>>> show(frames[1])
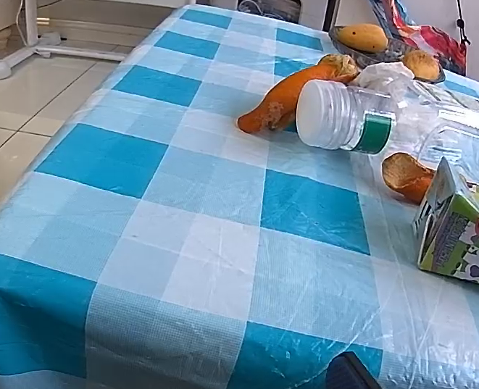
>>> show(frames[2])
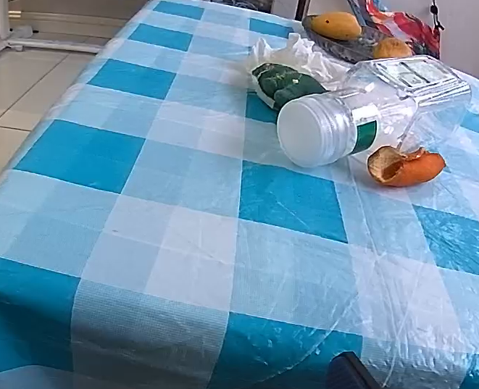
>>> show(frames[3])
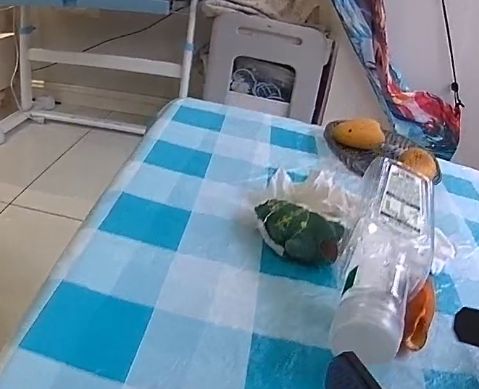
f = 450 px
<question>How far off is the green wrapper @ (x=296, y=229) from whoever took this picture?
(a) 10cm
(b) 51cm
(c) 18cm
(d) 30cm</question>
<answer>(d)</answer>
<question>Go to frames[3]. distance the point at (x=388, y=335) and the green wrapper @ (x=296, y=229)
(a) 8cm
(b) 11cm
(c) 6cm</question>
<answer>(b)</answer>
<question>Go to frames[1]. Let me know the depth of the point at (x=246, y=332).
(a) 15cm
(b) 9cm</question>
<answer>(a)</answer>
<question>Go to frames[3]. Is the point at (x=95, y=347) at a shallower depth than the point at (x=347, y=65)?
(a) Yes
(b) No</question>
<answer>(a)</answer>
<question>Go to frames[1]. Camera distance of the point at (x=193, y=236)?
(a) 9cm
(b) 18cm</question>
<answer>(b)</answer>
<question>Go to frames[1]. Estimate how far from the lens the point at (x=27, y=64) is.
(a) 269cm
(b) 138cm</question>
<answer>(b)</answer>
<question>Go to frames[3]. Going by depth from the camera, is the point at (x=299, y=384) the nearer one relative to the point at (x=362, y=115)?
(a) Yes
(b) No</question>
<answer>(a)</answer>
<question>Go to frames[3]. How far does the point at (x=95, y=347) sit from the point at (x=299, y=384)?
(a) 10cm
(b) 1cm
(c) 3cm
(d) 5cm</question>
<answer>(a)</answer>
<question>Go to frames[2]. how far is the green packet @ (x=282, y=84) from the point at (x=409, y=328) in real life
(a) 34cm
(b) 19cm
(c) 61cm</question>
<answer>(b)</answer>
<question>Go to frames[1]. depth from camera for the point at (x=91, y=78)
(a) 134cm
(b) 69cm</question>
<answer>(a)</answer>
